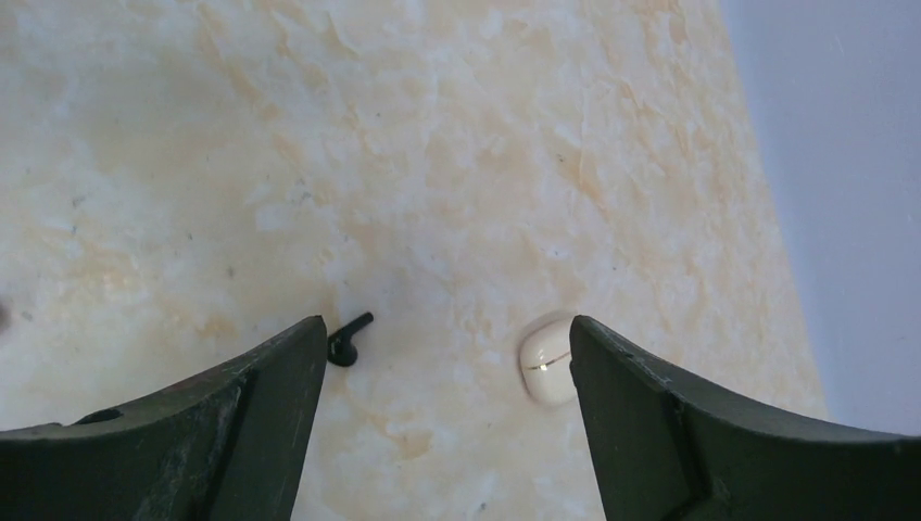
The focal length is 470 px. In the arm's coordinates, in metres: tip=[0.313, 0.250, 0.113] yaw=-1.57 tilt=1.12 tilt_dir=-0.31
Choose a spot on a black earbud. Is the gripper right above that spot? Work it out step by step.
Black earbud: at (340, 350)
Going straight down, the gripper lands at: (344, 331)
Error right in the image ≈ -0.002 m
Error up in the image ≈ -0.009 m
Image right, in the arm's axes = (cos(yaw), sin(yaw)) = (cos(-1.57), sin(-1.57)) = (0.001, -1.000)
Image up, in the arm's axes = (-sin(yaw), cos(yaw)) = (1.000, 0.001)
Move = error right · image right + error up · image up = -0.002 · (0.001, -1.000) + (-0.009) · (1.000, 0.001) = (-0.009, 0.002) m
Target = tip + move = (0.313, 0.250) + (-0.009, 0.002) = (0.304, 0.252) m
Distance to move = √((-0.009)² + 0.002²) = 0.009 m
Lined up (within 0.02 m)? 0.009 < 0.02, so yes
